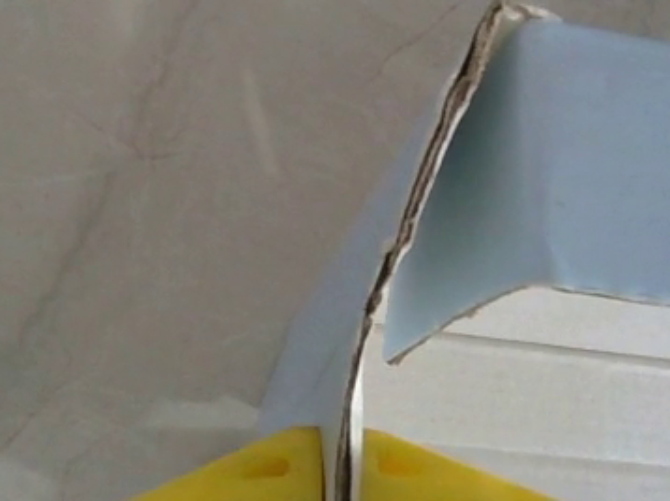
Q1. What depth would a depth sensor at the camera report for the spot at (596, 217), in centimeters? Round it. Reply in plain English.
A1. Seen from the camera, the spot at (596, 217) lies at a depth of 7cm.

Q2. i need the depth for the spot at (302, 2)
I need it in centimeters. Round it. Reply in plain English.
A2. The camera is separated from the spot at (302, 2) by 21cm.

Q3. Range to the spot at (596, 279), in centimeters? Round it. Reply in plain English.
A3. In camera coordinates, the spot at (596, 279) has a depth of 7cm.

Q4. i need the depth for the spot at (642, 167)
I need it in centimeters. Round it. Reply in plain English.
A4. The spot at (642, 167) sits 7cm from the camera.

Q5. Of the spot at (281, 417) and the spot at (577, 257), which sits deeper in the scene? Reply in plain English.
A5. Between the spot at (577, 257) and the spot at (281, 417), the one that lies farther from the camera is the spot at (281, 417).

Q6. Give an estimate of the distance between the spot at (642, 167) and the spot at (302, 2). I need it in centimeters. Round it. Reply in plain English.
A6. The straight-line distance between the spot at (642, 167) and the spot at (302, 2) is 16cm.

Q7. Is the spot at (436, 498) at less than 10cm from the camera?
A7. yes

